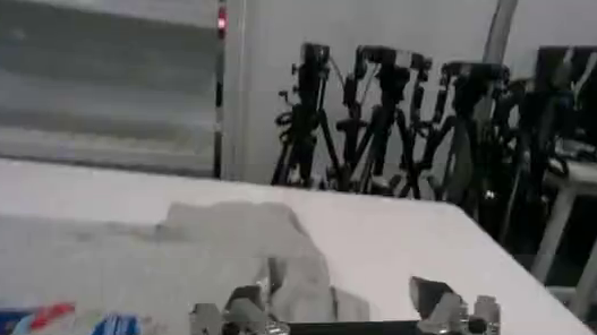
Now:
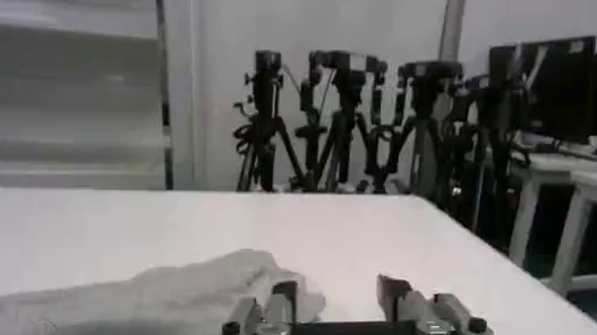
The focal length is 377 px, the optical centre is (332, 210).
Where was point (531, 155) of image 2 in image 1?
[570, 164]
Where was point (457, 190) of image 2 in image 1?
[490, 194]
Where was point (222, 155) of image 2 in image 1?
[262, 137]
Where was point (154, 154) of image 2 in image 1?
[202, 134]
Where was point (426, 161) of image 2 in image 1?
[462, 160]
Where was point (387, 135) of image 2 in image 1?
[425, 132]
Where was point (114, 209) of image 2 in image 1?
[177, 198]
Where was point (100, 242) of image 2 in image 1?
[169, 231]
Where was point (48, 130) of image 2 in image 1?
[104, 105]
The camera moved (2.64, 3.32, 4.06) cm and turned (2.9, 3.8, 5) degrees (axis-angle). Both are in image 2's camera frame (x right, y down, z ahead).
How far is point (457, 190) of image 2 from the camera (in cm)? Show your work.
Match in image 1: (490, 194)
Lens distortion: small
With the camera's turn undone = (490, 194) rotated by (-2.9, -3.8, -5) degrees = (460, 201)
Disparity in y = 201 - 190 = 11 px
Pixels from centre = 201 - 210 = -9 px
Depth = (focal length * move down - pixels from centre * move ahead) / disparity = (377 * 3.32 - (-9) * 4.06) / 11 = (1251.64 - (-36.54)) / 11 = 1288.18 / 11 = 117.1 cm
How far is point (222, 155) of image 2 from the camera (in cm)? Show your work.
Match in image 1: (262, 137)
Lens distortion: small
With the camera's turn undone = (262, 137) rotated by (-2.9, -3.8, -5) degrees = (231, 163)
Disparity in x = 231 - 222 = 9 px, too small to triangulate
Depth by eye ~ 153.2 cm
